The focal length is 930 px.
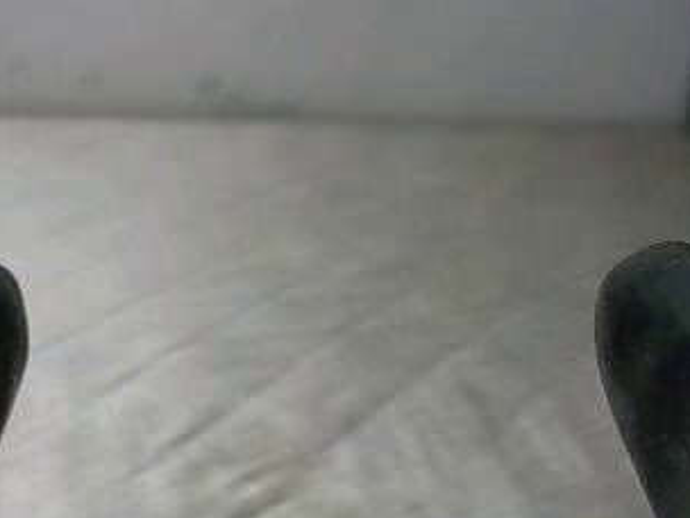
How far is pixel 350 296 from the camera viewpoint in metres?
0.964

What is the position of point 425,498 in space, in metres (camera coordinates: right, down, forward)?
(0.058, 0.179, 0.700)

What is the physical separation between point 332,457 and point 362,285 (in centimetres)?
28.8

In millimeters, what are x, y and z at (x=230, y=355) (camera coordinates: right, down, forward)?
(-106, 88, 842)

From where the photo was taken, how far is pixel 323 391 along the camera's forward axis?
80.9 cm

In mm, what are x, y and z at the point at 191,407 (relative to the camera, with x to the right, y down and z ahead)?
(-129, 124, 766)

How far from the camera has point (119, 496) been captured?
2.163ft

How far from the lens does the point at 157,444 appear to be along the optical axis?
0.718 m

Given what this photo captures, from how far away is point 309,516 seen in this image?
26.26 inches

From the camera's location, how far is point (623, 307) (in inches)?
3.88

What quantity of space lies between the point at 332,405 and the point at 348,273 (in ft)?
0.803

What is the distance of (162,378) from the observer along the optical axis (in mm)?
797

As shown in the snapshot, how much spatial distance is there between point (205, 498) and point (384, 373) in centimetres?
23.4

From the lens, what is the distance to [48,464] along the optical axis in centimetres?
67.9

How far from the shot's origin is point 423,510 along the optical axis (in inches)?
27.16
